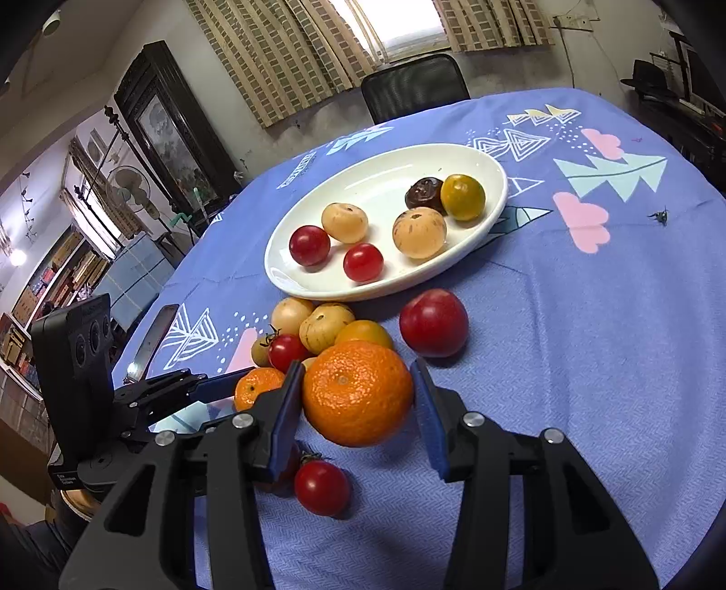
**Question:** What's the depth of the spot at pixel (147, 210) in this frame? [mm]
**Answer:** Approximately 1689 millimeters.

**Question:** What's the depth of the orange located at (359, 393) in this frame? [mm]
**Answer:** Approximately 95 millimeters.

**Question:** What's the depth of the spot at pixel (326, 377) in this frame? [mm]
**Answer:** Approximately 103 millimeters.

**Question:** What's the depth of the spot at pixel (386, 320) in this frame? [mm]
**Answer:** Approximately 201 millimeters.

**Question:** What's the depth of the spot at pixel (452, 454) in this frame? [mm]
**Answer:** Approximately 65 millimeters.

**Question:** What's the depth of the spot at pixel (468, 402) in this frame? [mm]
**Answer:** Approximately 138 millimeters.

